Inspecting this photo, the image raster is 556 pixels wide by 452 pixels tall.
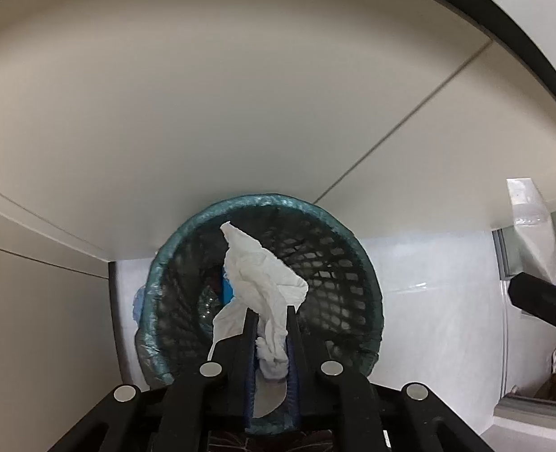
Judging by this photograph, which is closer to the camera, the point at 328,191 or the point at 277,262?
the point at 277,262

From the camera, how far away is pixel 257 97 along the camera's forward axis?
0.16 m

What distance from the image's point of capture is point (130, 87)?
0.13 m

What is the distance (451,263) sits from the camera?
1.00 meters

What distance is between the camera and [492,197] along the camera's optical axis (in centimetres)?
41.6

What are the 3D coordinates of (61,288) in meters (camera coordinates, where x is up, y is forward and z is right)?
(-0.099, 0.365, -0.377)

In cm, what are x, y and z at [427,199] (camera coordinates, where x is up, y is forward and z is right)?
(4.8, 41.4, 24.9)

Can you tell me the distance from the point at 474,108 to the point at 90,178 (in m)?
0.34

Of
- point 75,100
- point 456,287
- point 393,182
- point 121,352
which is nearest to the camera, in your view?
point 75,100

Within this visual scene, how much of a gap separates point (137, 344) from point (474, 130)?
1.318 ft

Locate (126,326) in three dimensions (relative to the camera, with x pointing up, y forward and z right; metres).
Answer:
(-0.270, 0.647, -0.419)

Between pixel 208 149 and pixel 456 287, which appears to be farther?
pixel 456 287

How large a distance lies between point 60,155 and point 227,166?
0.15m

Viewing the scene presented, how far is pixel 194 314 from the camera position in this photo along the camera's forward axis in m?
0.40

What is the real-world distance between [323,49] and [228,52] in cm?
5.0

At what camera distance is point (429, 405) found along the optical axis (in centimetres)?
5.3

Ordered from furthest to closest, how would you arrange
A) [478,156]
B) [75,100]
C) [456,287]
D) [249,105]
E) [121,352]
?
[456,287]
[121,352]
[478,156]
[249,105]
[75,100]

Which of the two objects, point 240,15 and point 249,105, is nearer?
point 240,15

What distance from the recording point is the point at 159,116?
0.16m

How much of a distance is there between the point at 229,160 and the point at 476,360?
1.36 meters

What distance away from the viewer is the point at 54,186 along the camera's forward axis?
20.4cm

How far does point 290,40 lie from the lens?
4.65 inches

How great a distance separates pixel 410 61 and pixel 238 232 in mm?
145
